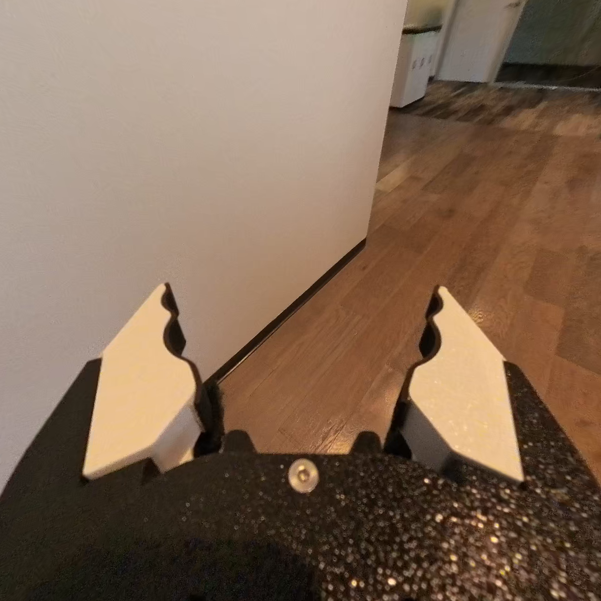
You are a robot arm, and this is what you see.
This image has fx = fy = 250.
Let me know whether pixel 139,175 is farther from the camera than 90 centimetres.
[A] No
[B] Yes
[A]
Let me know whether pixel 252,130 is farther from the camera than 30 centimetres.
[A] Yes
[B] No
[A]
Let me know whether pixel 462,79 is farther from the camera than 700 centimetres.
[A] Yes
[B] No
[B]
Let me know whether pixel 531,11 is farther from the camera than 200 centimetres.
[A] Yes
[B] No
[A]
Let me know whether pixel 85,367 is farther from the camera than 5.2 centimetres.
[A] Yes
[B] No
[A]
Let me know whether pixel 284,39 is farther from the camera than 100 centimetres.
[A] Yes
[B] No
[B]
